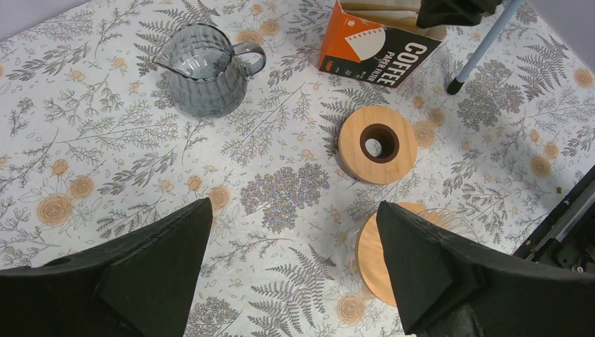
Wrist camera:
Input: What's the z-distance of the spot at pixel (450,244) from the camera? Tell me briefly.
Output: The spot at pixel (450,244) appears at a camera distance of 8.9 centimeters.
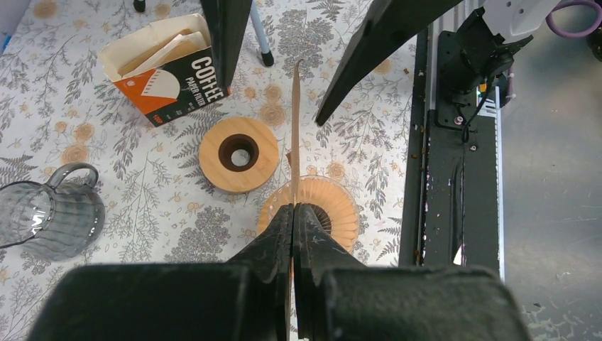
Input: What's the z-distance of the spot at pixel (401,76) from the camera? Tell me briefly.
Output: The spot at pixel (401,76) appears at a camera distance of 55.2 centimeters.
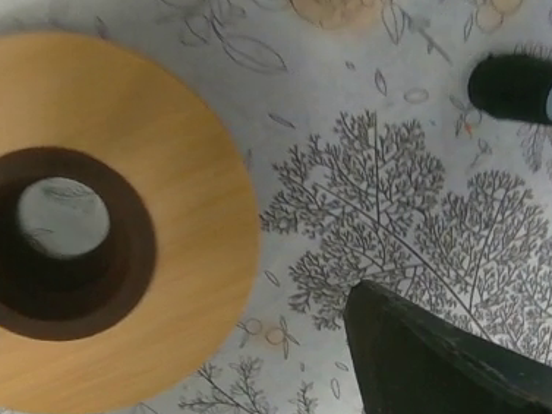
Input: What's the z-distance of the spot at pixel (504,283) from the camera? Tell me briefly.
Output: The spot at pixel (504,283) appears at a camera distance of 23.5 centimeters.
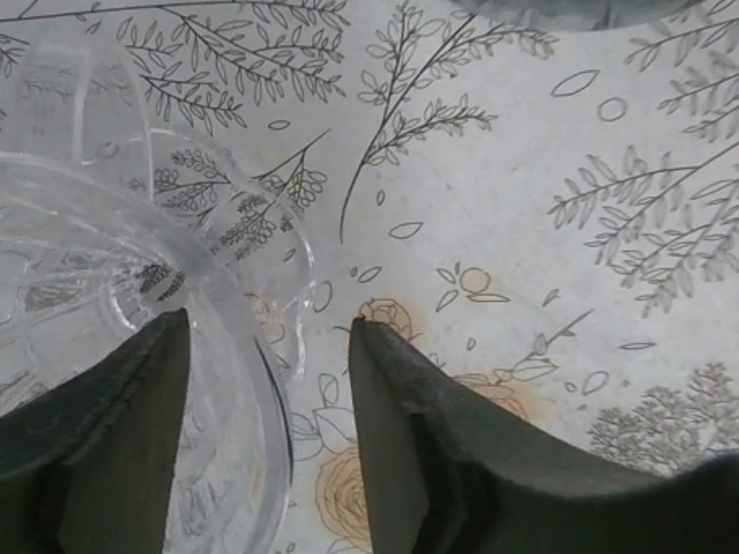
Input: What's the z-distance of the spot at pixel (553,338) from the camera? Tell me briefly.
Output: The spot at pixel (553,338) appears at a camera distance of 20.0 centimeters.
